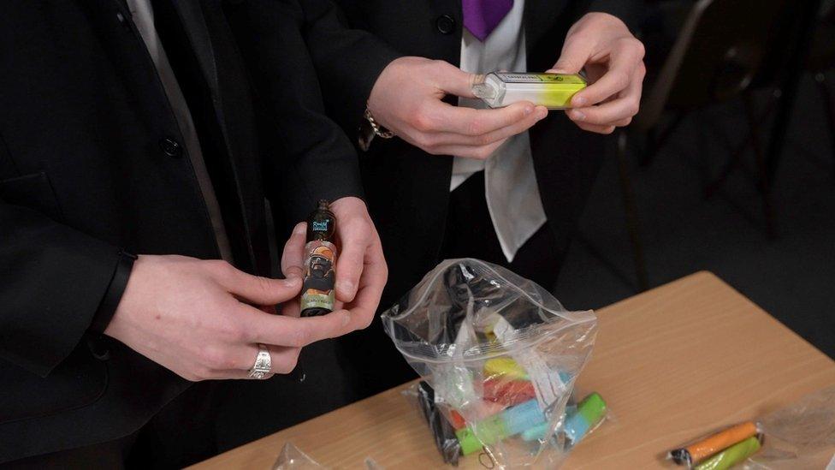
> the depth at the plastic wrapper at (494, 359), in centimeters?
80.9 centimeters.
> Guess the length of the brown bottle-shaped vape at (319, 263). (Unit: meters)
0.085 meters.
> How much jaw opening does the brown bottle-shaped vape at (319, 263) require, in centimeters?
2.3 centimeters.
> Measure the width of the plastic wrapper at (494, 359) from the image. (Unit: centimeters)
17.8 centimeters.
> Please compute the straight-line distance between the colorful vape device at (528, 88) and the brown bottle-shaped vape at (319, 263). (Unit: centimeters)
22.8 centimeters.
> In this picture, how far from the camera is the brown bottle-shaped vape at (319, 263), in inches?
30.2 inches.
